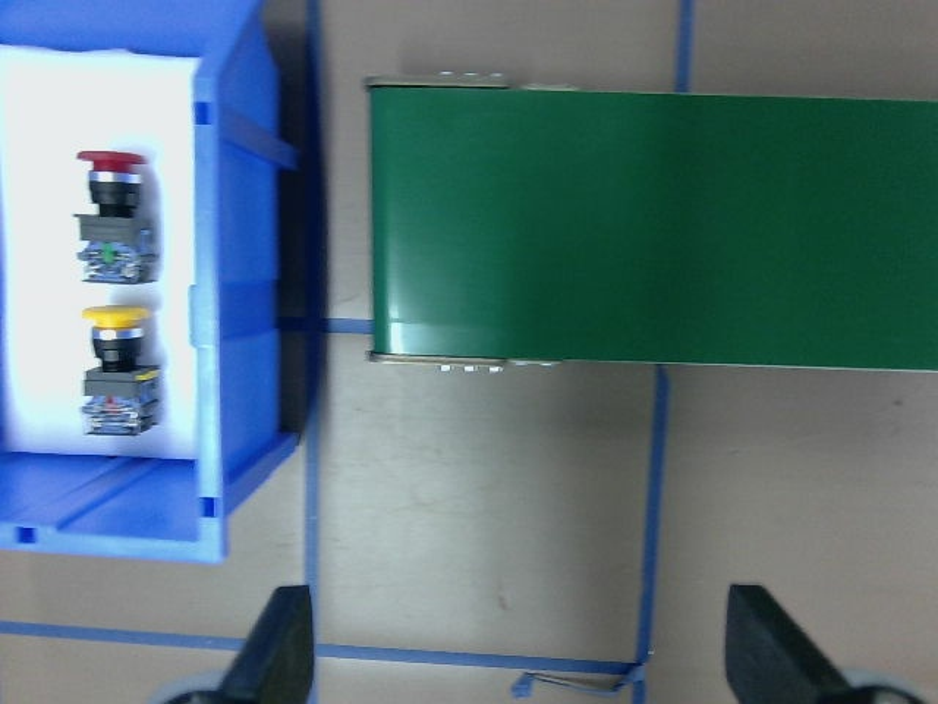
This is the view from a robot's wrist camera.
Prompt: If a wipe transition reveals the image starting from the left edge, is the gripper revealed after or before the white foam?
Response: after

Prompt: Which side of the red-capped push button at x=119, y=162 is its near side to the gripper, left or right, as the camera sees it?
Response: right

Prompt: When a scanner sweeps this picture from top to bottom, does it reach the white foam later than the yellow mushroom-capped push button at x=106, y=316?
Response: no

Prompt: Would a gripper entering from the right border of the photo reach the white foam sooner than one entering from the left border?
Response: no

